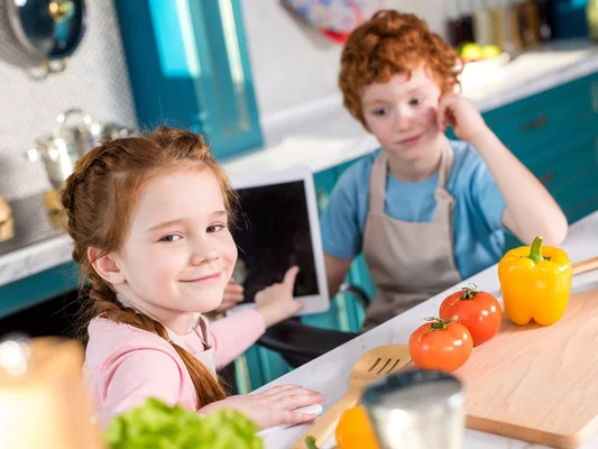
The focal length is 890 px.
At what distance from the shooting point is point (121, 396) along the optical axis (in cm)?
104

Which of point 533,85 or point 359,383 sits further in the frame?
point 533,85

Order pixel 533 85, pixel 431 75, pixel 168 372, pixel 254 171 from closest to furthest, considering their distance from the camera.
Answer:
1. pixel 168 372
2. pixel 431 75
3. pixel 254 171
4. pixel 533 85

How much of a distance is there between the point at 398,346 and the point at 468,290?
4.8 inches

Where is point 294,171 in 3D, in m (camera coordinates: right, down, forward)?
(-0.01, -0.10, 1.70)

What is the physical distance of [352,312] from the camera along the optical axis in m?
2.55

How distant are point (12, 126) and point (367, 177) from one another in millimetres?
1187

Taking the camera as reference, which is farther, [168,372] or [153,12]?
[153,12]

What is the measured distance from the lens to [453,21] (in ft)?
13.7

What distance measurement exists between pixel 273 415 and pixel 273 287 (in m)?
0.64

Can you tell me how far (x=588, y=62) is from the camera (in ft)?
11.6

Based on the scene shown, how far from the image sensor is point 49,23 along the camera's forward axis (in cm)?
254

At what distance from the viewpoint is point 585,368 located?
105 centimetres

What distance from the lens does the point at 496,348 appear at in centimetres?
116

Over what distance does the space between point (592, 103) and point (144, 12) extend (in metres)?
1.99

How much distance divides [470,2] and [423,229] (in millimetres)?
2707

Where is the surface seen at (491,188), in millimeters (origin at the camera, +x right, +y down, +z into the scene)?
(385, -73, 1778)

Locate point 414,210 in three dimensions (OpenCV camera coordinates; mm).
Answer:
(245, -30, 1893)

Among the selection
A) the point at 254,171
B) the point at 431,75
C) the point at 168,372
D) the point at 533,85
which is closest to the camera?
the point at 168,372

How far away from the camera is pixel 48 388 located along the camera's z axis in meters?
0.46

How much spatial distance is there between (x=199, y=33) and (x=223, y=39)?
10 cm

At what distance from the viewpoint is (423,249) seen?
1.87 metres

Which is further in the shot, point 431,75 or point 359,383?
point 431,75
